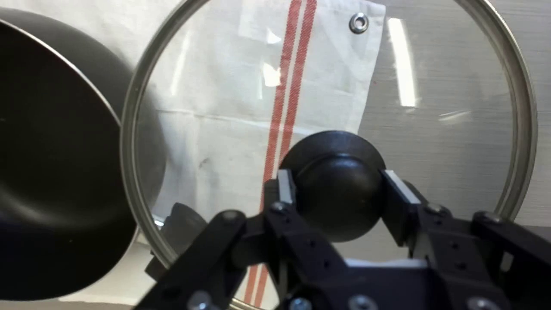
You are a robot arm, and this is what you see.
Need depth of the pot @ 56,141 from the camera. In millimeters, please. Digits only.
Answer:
338
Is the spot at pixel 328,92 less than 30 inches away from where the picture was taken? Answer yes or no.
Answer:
Yes
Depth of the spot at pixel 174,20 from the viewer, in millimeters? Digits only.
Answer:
185
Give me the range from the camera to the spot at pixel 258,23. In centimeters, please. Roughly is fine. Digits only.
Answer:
30
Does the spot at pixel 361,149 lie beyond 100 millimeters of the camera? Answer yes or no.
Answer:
Yes
